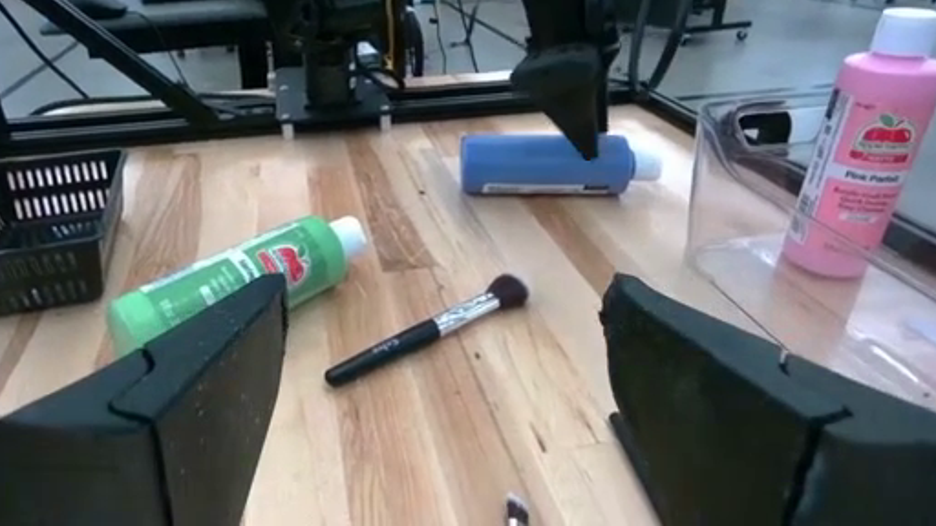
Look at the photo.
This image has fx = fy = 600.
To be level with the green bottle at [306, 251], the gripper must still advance 9.1 in.
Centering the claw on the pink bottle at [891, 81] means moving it 10.6 in right and 0.1 in up.
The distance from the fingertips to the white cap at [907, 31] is 14.4 in.
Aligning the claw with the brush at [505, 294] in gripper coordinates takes 2.5 in right and 5.1 in down.
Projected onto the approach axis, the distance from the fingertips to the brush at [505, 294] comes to 9.0 in.
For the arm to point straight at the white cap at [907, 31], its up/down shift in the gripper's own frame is 1.1 in up.
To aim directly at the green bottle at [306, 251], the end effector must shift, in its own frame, down.
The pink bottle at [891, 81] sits 12.9 in from the camera.
